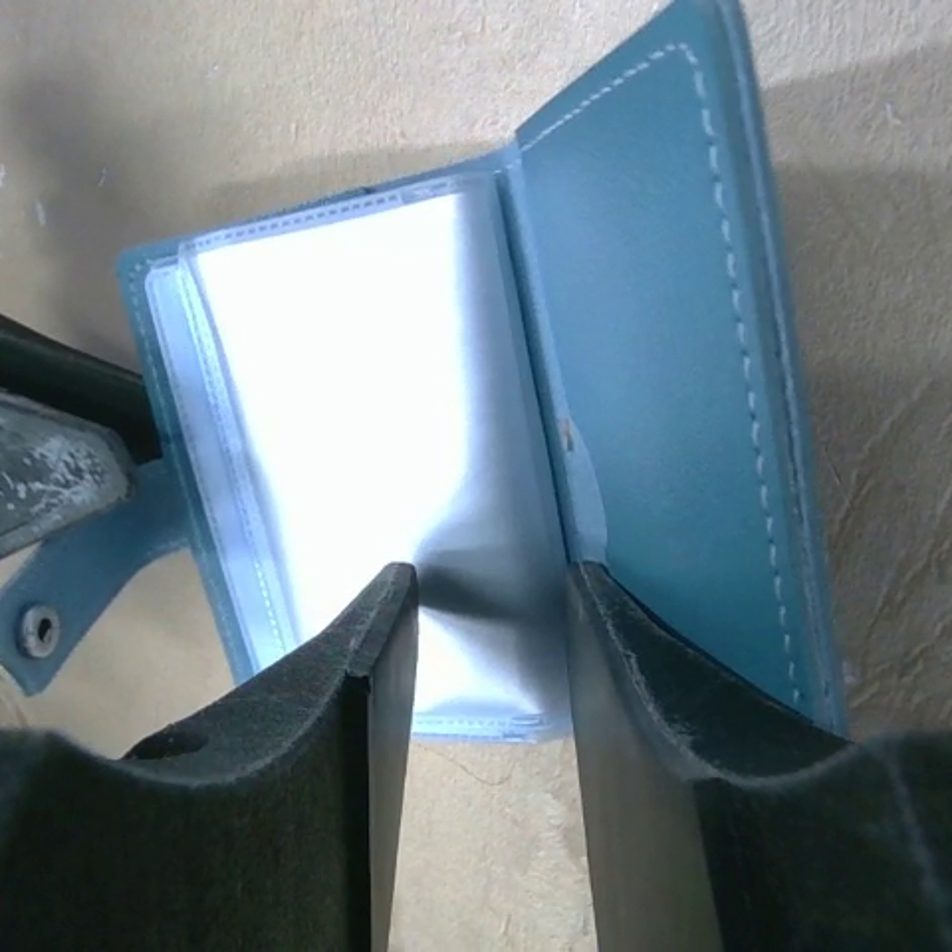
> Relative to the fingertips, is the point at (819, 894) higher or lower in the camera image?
The point at (819, 894) is lower in the camera image.
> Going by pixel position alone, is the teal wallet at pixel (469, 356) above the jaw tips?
Yes.
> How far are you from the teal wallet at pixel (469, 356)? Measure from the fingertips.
Estimated at 3.9 cm.
